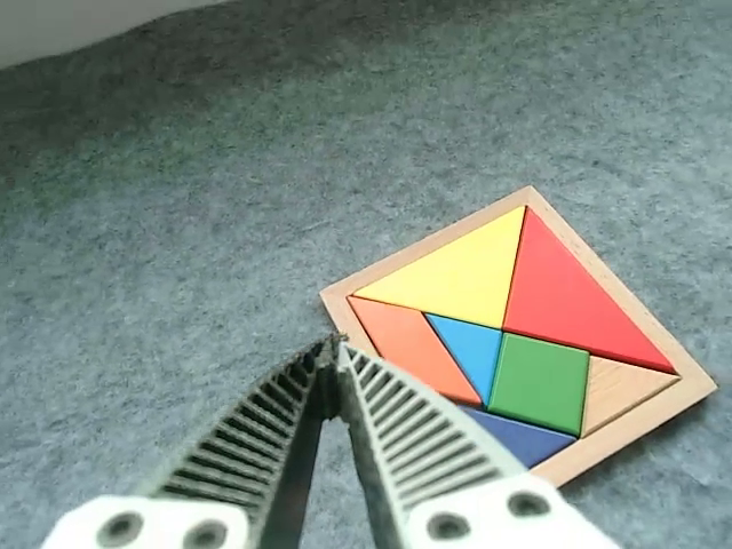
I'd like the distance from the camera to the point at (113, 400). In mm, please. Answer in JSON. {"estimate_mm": 236}
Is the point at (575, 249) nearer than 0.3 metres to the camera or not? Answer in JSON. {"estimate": true}
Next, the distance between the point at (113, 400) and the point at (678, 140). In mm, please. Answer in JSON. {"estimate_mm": 310}
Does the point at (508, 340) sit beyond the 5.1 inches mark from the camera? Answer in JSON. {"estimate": true}
